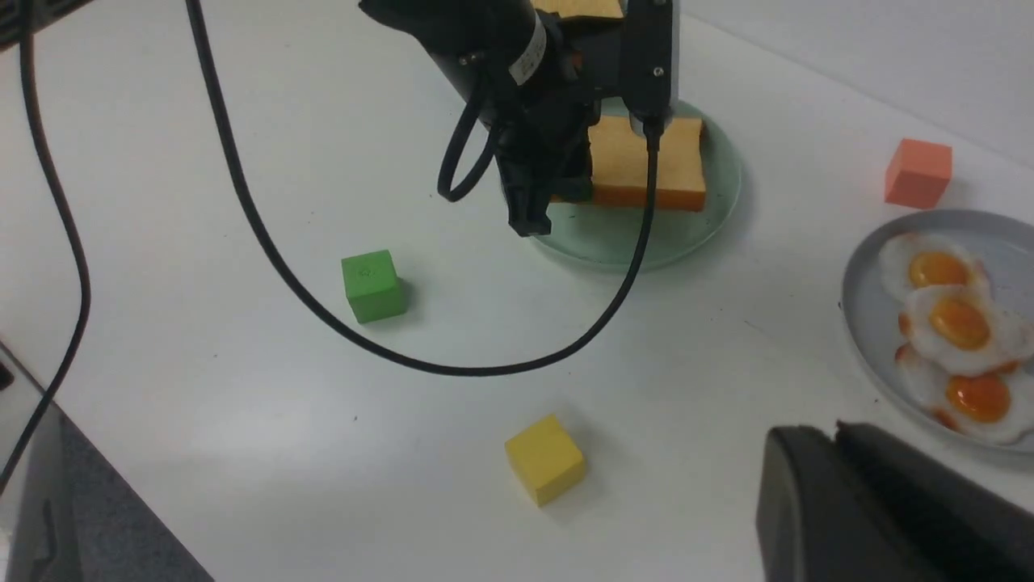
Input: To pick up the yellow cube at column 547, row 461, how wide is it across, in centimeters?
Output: 3.9cm
